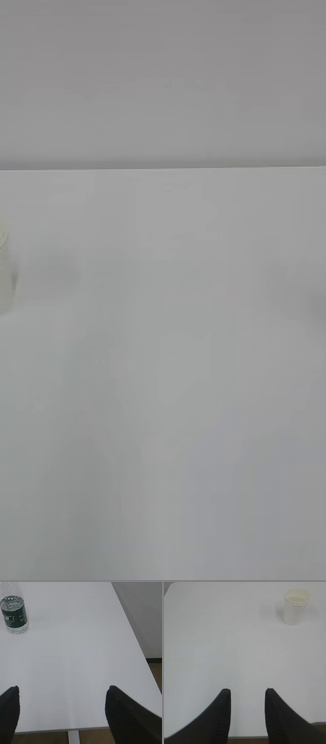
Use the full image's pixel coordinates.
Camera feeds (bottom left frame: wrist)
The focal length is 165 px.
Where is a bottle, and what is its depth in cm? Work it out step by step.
Location: (14, 612)
Edge pixels: (0, 609), (24, 604)
Span in pixels = sqrt((24 - 0)^2 + (609 - 604)^2) = 25 px
Real span ≈ 5.1 cm
Distance from the camera = focal length * real span / span in pixels = 165 * 5.1 / 25 = 33.7 cm
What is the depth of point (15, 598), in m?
0.351
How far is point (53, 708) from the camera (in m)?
0.318
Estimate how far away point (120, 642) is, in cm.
42.6
